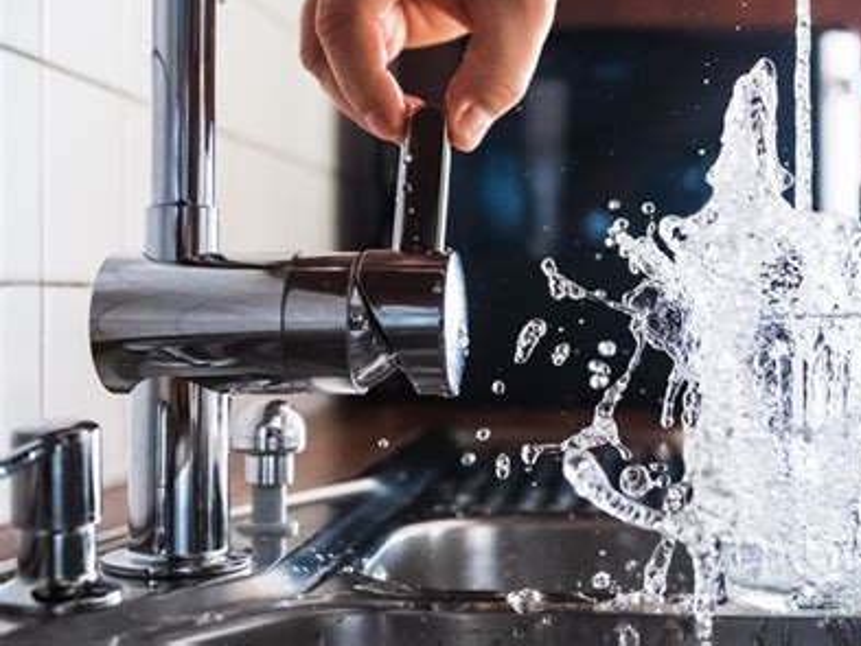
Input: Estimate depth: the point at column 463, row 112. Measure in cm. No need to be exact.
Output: 127
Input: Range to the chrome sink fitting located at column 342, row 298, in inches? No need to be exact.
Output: 42
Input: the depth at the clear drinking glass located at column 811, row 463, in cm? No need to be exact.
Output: 113
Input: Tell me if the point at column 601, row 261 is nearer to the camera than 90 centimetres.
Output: no
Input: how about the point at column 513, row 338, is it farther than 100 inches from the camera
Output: no
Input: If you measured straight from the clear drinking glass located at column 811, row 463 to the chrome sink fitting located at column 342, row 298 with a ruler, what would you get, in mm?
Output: 199
